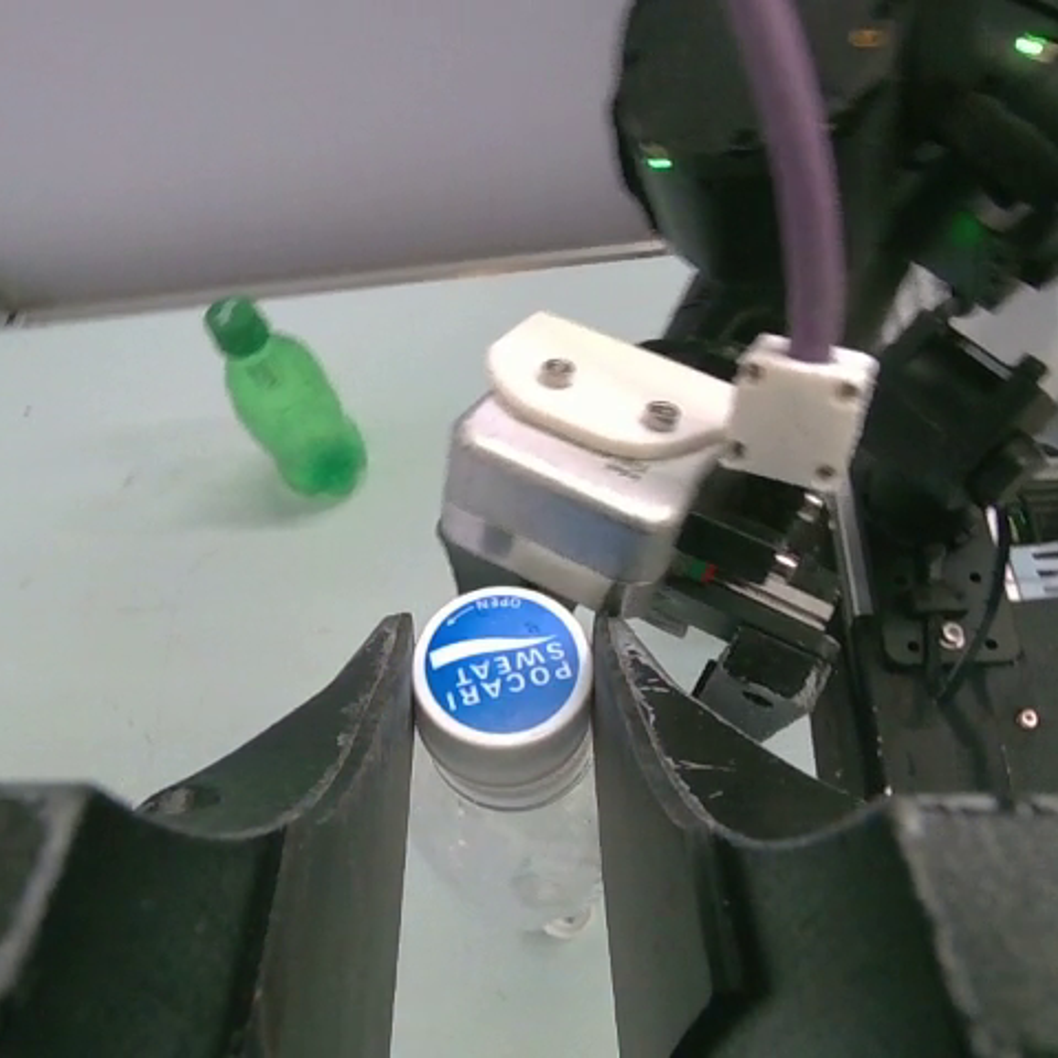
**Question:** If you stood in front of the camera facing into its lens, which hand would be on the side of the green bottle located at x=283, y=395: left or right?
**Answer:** Right

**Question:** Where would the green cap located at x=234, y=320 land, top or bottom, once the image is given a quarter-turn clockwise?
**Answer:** Top

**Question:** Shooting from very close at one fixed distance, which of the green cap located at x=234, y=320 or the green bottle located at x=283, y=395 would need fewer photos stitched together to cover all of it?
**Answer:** The green cap

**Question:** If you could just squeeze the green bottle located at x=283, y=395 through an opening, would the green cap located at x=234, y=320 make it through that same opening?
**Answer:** Yes

